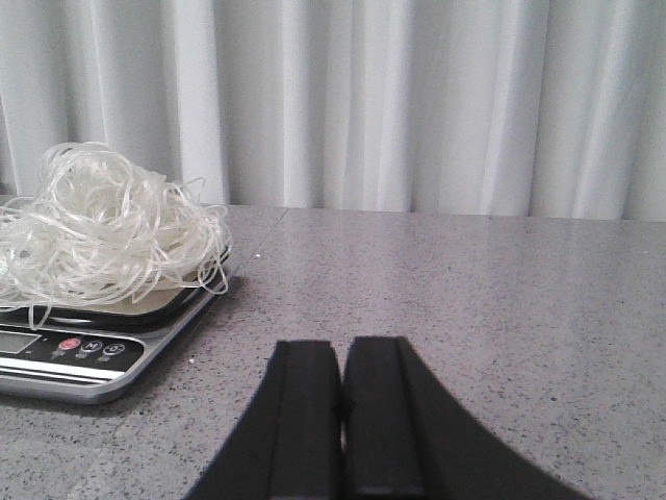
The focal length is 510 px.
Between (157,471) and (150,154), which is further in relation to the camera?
(150,154)

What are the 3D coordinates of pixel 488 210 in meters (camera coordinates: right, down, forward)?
(0.221, -0.038, 0.716)

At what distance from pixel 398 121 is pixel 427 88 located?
0.057m

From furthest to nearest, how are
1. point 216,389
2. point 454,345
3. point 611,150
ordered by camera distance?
point 611,150
point 454,345
point 216,389

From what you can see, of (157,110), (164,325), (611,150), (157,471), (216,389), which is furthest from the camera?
(157,110)

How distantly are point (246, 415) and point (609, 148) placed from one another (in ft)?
2.355

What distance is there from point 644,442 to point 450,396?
260mm

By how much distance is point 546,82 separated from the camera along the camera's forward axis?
26.52 inches

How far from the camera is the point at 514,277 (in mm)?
498

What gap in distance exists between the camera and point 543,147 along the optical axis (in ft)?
2.302

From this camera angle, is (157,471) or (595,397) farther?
(595,397)

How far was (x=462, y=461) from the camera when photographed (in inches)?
2.63

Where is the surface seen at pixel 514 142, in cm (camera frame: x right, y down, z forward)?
(24.7, -12.8, 68.8)

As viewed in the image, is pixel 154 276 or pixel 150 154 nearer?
pixel 154 276

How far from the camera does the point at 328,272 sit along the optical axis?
0.503 metres

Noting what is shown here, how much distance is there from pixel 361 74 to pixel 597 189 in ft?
1.156

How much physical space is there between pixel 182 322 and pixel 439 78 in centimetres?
49.1

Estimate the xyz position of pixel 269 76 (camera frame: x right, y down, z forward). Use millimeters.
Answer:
(-84, -224, 713)

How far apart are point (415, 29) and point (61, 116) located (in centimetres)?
51.2

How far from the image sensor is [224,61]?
0.698m

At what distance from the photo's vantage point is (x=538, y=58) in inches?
25.78

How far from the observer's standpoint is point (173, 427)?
280 mm

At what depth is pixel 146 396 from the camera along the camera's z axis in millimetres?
306
